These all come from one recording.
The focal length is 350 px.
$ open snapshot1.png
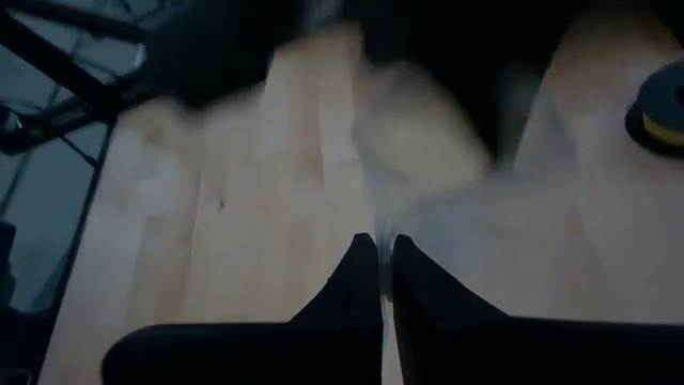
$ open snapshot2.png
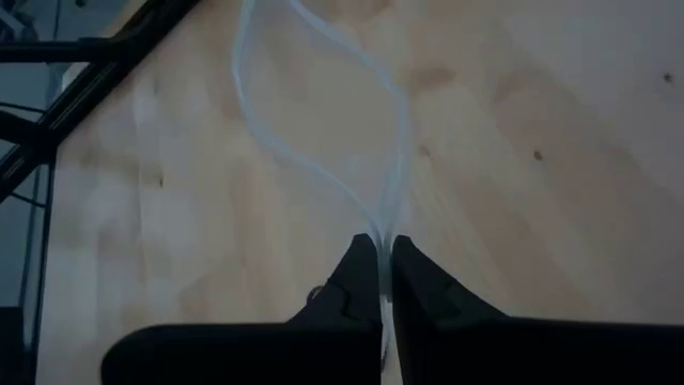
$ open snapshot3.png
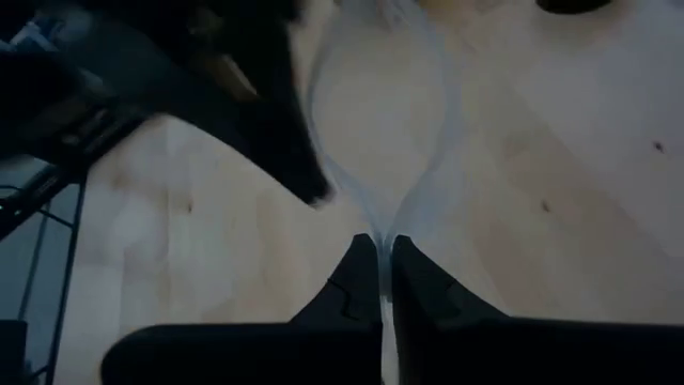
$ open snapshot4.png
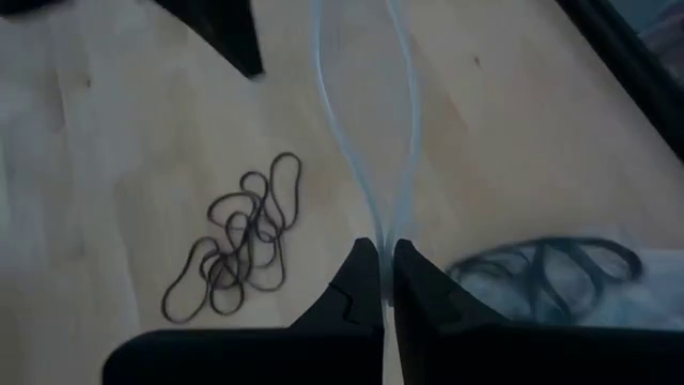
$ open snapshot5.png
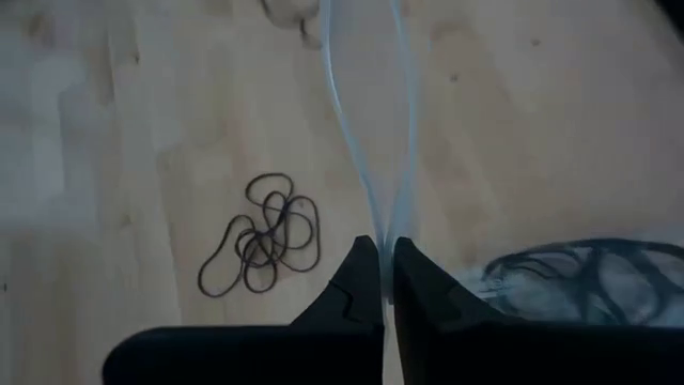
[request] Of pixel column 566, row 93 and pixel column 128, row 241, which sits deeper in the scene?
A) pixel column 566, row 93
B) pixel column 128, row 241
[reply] B
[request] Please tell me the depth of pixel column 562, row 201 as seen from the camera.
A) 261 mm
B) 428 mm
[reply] A
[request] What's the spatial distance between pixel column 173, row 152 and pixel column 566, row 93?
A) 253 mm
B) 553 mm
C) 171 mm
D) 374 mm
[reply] D
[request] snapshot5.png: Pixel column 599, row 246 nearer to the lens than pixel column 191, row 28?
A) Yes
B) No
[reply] A
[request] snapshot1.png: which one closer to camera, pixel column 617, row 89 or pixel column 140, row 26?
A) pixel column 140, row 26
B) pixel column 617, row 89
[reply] B
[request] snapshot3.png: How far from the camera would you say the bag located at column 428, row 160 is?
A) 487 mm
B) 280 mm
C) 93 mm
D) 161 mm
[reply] B
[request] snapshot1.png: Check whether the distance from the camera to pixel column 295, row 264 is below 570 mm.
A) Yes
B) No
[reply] A
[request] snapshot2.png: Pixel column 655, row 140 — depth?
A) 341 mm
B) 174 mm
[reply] B
